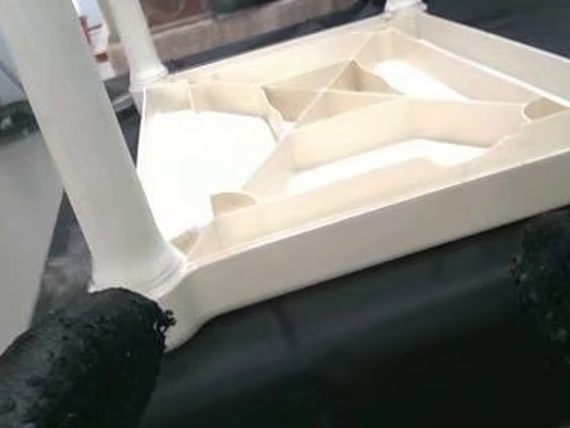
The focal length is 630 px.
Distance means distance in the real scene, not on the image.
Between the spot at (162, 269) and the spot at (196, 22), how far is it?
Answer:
Around 1155mm.
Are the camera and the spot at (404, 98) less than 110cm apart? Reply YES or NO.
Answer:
YES.
